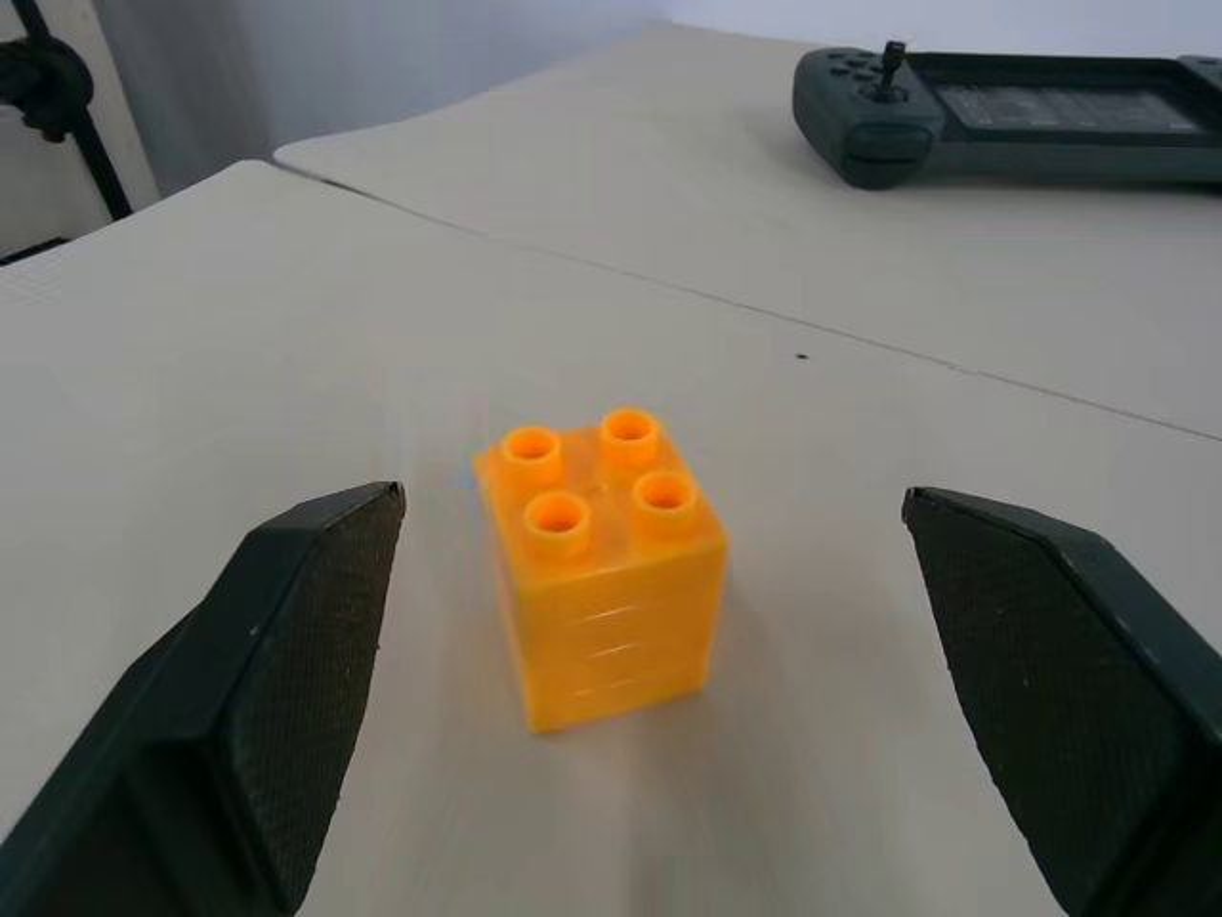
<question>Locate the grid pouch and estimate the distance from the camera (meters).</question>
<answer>Grid pouch not found.</answer>
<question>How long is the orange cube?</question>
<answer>0.050 m.</answer>
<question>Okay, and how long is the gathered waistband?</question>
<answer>Not visible.</answer>
